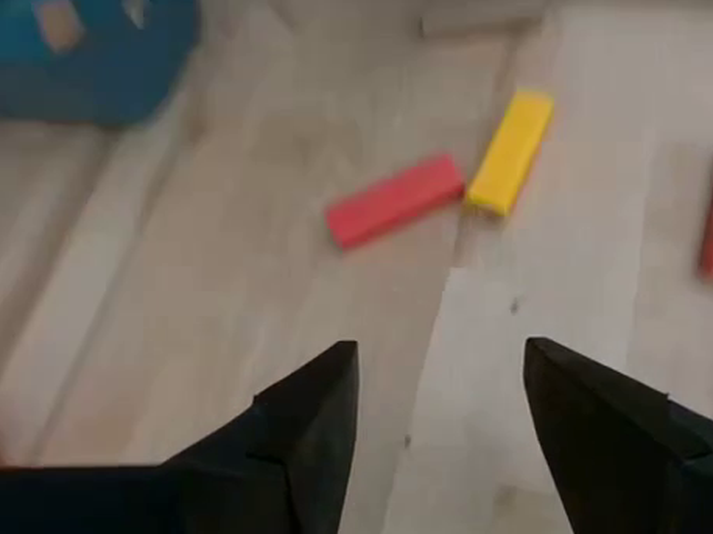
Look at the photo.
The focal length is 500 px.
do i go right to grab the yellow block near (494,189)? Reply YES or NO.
YES
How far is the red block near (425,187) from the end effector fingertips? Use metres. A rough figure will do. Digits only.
0.17
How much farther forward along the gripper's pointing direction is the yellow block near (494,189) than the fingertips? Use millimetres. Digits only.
167
